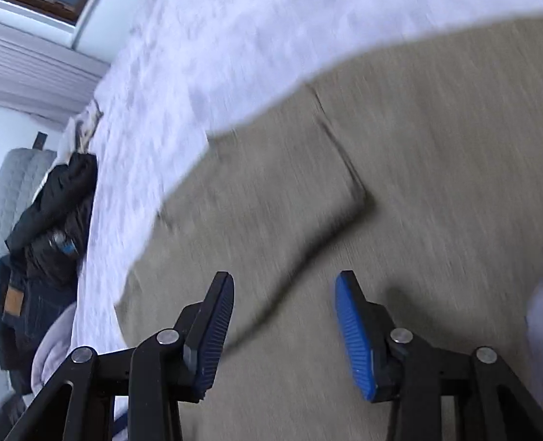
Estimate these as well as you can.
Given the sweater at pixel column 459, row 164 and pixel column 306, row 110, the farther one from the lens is pixel column 306, row 110.
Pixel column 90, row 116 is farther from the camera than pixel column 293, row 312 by 98.7 cm.
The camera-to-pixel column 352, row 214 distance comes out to 16.6 cm.
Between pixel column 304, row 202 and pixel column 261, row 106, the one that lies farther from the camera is pixel column 261, row 106.
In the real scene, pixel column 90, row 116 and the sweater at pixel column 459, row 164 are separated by 149.2 cm, point to point.
